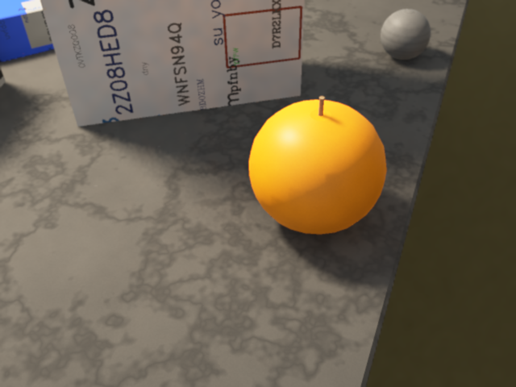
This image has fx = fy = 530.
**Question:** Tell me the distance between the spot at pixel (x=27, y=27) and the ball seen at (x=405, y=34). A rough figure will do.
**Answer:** Roughly 313 millimetres

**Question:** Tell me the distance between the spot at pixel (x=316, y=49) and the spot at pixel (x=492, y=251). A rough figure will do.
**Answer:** Roughly 945 millimetres

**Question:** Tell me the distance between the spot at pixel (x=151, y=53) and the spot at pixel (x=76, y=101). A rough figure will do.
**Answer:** Roughly 64 millimetres

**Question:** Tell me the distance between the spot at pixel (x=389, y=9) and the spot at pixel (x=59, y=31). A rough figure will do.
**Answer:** Roughly 324 millimetres

